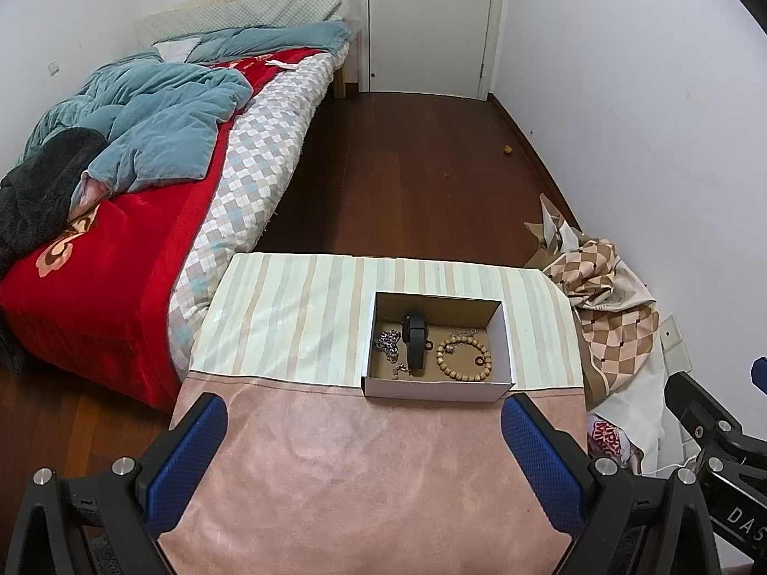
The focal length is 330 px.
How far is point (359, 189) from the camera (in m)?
1.354
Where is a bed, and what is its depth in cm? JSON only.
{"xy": [88, 266], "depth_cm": 47.8}
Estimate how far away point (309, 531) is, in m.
0.316
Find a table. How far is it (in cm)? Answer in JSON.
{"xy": [360, 500], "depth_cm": 33.9}
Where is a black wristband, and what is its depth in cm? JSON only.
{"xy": [414, 342], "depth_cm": 41.3}
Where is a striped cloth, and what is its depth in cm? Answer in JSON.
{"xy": [295, 309], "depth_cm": 49.2}
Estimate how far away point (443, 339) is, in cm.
46.1
